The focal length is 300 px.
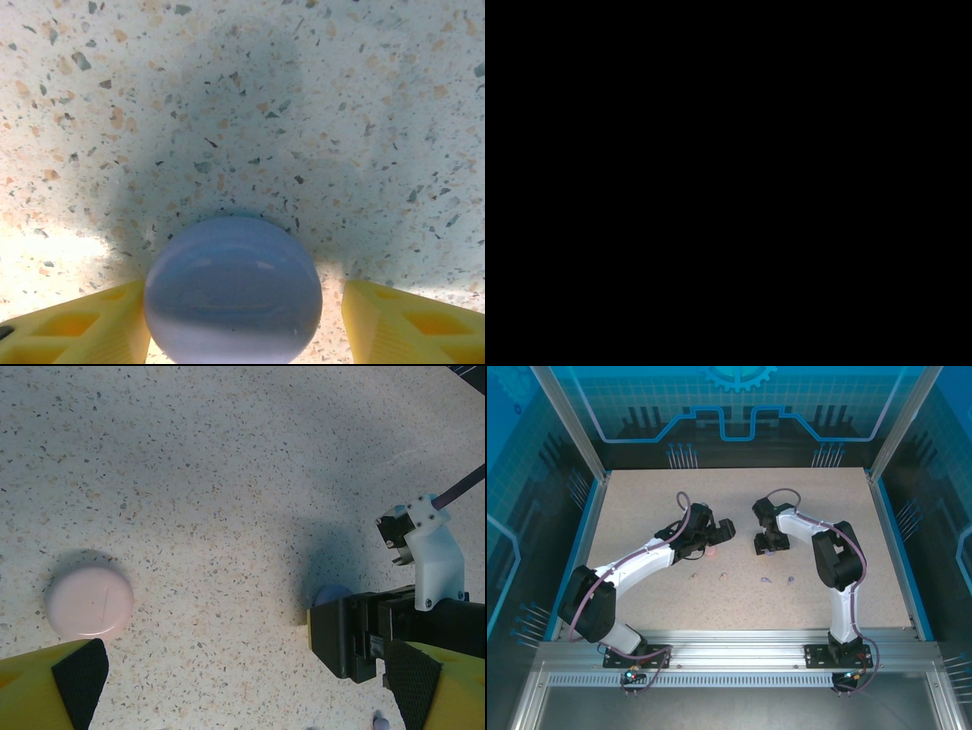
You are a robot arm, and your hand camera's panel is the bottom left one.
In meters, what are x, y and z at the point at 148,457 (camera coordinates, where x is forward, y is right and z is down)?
(0.226, -0.073, -0.069)

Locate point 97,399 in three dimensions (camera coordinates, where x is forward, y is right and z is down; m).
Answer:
(0.213, -0.106, -0.108)

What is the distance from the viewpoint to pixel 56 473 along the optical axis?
0.194 metres

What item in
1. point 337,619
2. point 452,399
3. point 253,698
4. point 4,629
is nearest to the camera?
point 4,629

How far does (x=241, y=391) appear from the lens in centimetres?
27.9

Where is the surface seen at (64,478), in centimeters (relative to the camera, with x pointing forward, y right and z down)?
(19.6, -11.9, -4.6)

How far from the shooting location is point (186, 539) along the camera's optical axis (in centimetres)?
23.3

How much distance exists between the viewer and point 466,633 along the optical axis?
17.1 centimetres

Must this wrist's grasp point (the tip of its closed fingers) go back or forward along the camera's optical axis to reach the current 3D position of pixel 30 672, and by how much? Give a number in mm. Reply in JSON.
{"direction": "back", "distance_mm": 21}

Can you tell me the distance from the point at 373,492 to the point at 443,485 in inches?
6.86

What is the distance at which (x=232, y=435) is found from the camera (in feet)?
0.877

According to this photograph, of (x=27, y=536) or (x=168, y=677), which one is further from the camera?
(x=168, y=677)

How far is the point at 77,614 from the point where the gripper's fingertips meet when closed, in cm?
12.7

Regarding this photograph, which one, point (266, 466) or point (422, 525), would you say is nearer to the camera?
point (422, 525)

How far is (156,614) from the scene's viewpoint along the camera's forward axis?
0.214m

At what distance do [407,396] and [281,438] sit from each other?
0.879 feet

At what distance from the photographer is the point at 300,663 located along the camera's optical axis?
27.0cm

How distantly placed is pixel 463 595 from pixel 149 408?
0.905 feet

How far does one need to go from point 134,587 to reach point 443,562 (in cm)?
21.4

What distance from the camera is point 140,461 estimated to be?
0.732 feet

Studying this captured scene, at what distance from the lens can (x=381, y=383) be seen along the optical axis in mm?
399

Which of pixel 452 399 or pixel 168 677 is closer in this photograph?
pixel 168 677

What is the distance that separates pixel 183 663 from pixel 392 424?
397mm

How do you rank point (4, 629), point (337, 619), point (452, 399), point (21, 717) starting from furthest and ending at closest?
point (452, 399) > point (337, 619) > point (4, 629) > point (21, 717)

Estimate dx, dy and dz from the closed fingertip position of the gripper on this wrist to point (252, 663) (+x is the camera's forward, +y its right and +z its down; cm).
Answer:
(15.3, 0.7, 6.2)

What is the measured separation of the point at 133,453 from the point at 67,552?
0.282 ft

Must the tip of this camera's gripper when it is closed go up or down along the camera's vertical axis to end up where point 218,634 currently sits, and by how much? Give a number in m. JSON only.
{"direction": "down", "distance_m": 0.035}
